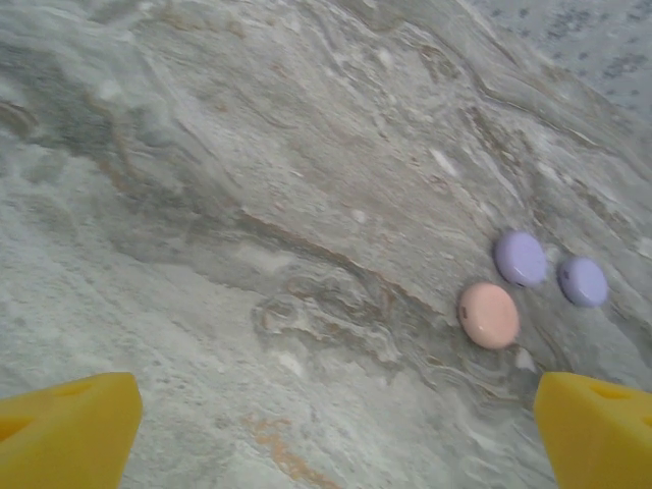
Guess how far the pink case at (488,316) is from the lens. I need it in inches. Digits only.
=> 11.5
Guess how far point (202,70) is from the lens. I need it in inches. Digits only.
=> 10.7
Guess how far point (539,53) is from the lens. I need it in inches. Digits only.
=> 20.4
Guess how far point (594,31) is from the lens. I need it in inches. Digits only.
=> 20.1
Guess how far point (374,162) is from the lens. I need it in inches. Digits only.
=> 12.5
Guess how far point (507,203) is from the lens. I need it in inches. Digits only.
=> 14.9
